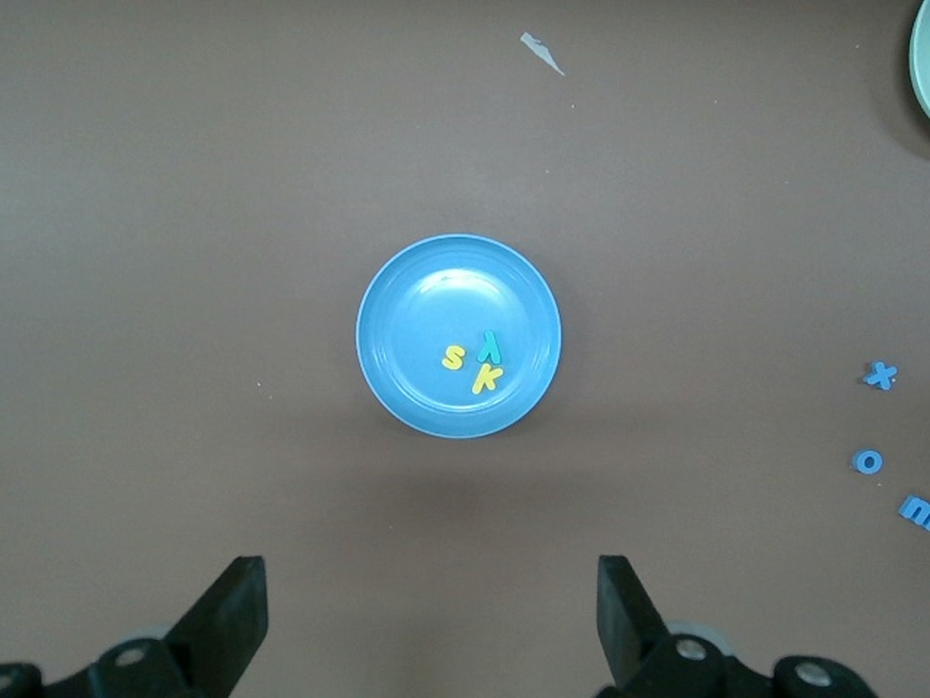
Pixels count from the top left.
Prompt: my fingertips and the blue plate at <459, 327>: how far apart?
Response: 40.5 cm

